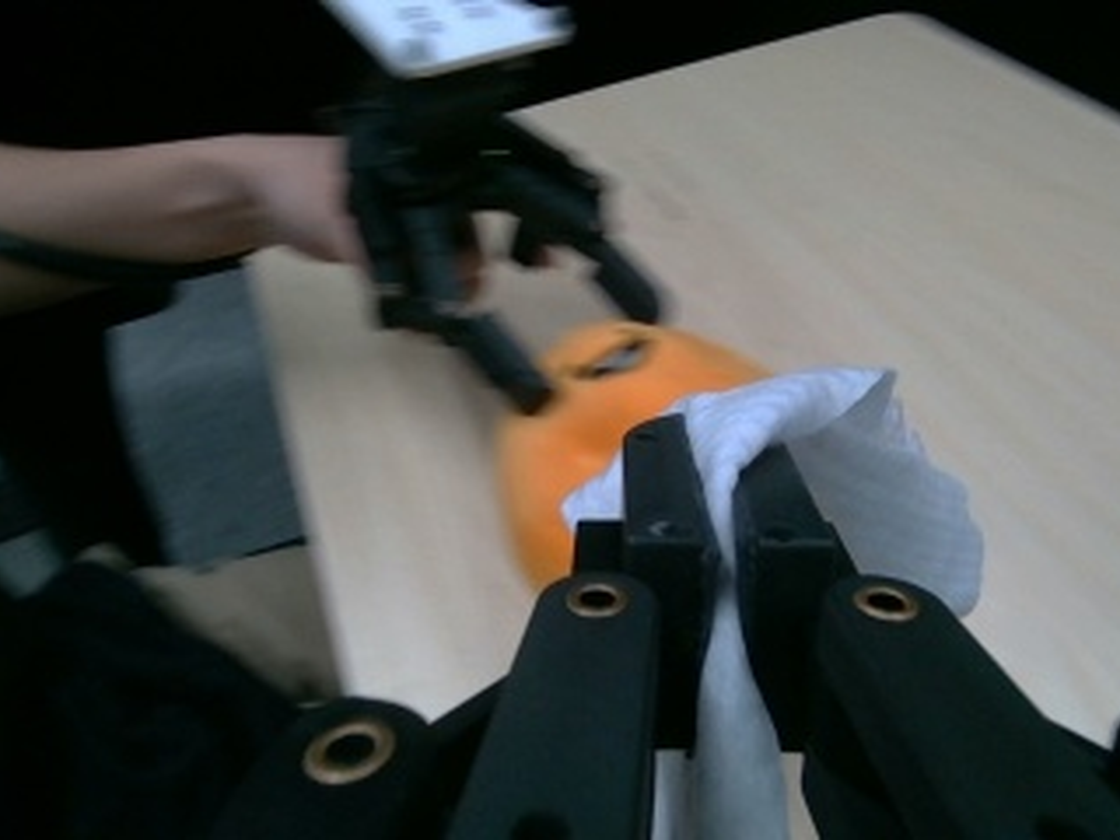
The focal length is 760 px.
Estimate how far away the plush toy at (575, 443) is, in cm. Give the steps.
Physical size ≈ 8.9 cm
Opposite edges: (504, 515), (685, 334)
Apparent size = √((685 − 504)² + (515 − 334)²) = 256 px
Distance = focal length × physical size ÷ apparent size = 760 × 8.9 ÷ 256 = 26.4 cm
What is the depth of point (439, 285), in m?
0.269
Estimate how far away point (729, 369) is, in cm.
26.2
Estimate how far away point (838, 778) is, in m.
0.066
